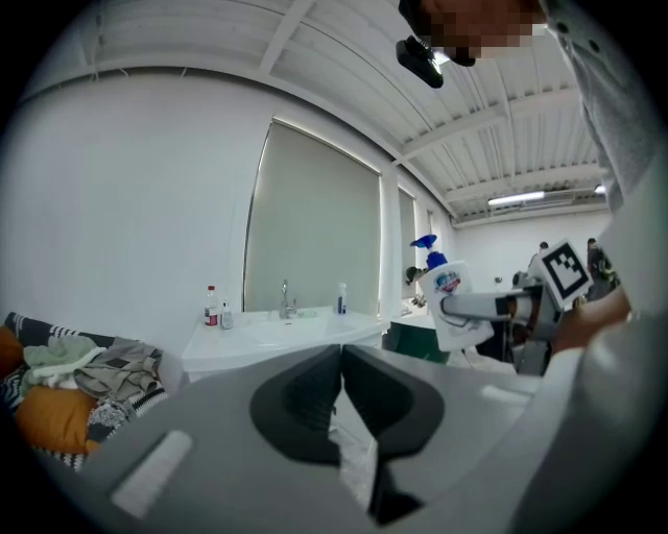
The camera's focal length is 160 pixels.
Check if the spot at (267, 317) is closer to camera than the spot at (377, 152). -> yep
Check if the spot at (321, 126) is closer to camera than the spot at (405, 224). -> yep
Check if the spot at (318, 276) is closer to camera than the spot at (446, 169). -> yep
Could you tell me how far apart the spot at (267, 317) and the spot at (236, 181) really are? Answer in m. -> Close to 0.9 metres.
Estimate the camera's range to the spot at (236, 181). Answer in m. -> About 0.9 metres.
